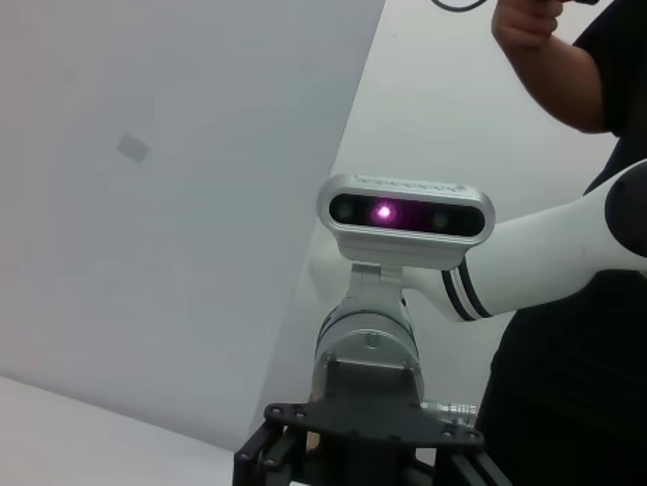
Would you say point (x=298, y=205) or point (x=469, y=151) is farther from the camera? Point (x=469, y=151) is deeper.
Give the depth of point (x=111, y=165) relative to the camera. In mm, please. Around 870mm.
Let me know the depth of point (x=328, y=21). In mm, please. Point (x=328, y=21) sits about 855mm away.
how far apart point (x=112, y=268) and point (x=111, y=165)
In mm, please. Looks like 106mm.
What depth does the camera see point (x=123, y=188) at in mm? Approximately 871mm.
Depth to point (x=206, y=411), please. In mm, please. Depth: 883mm.
